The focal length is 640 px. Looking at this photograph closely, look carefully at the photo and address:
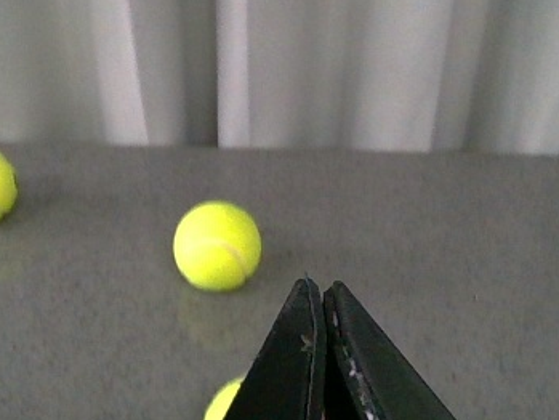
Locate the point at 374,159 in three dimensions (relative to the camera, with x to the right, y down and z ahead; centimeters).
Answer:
(10.0, -5.5, 68.6)

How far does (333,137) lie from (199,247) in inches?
12.11

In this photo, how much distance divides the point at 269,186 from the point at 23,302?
0.840 feet

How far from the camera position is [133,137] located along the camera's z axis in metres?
0.69

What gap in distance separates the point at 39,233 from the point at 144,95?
0.597ft

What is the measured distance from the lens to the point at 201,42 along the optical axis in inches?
25.64

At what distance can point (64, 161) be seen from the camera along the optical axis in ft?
2.17

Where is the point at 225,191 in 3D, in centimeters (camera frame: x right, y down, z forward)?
(-5.4, -1.9, 62.6)

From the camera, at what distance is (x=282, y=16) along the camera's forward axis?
2.023 ft

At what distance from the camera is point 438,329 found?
1.599 ft

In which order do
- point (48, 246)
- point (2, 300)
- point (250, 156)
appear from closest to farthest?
point (2, 300) < point (48, 246) < point (250, 156)

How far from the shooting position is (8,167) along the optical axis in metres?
0.56

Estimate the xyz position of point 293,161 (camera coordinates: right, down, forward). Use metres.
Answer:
(0.015, -0.053, 0.678)

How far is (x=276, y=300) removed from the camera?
50.4 centimetres

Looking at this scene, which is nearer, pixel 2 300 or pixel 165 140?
pixel 2 300

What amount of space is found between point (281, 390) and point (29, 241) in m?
0.53

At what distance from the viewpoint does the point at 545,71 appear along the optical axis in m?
0.66

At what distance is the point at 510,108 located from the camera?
0.70m

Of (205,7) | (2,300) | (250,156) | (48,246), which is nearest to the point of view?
(2,300)

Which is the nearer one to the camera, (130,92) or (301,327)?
(301,327)

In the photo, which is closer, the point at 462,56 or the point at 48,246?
the point at 48,246

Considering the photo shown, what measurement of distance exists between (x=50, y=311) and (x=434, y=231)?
0.33 metres

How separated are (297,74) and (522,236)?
273mm
